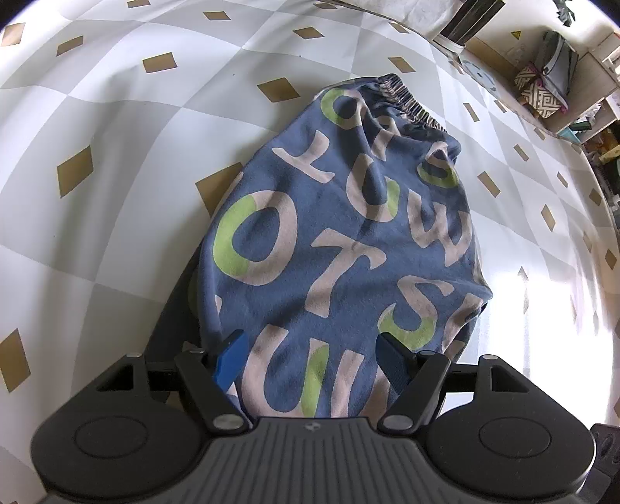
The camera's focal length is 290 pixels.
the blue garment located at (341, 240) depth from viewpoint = 221 mm
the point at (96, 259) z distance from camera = 175 mm
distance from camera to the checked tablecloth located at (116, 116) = 214 mm
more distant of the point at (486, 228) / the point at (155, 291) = the point at (486, 228)
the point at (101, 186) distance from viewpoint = 192 mm
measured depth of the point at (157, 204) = 194 mm
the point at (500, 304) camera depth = 263 mm
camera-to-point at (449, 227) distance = 267 mm
